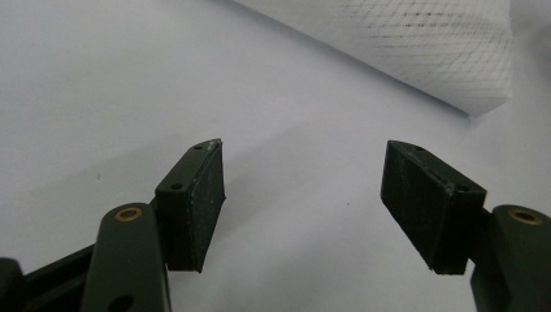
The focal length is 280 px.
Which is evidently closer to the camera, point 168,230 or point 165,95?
point 168,230

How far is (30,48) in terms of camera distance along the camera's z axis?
0.133 m

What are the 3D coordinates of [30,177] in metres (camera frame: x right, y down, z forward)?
(-0.099, 0.009, 0.113)

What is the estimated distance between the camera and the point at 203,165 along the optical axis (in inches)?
3.25

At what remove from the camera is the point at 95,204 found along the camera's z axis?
0.380ft

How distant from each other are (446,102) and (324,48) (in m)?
0.094

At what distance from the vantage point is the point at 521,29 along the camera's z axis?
0.281 m

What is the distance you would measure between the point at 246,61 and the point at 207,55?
0.022 meters

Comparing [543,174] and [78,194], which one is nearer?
[78,194]

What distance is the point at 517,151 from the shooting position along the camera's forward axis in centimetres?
20.6

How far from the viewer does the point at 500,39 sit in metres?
0.175

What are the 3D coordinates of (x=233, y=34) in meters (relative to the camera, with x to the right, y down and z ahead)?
(-0.026, -0.074, 0.171)

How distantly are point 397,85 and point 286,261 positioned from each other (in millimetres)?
143

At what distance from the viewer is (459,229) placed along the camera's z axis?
0.070 m

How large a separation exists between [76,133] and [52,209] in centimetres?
3.4

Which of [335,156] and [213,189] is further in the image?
[335,156]

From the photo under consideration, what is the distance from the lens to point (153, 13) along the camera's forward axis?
0.160 m

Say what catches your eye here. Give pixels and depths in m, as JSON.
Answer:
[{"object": "cloth", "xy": [416, 46], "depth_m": 0.170}]
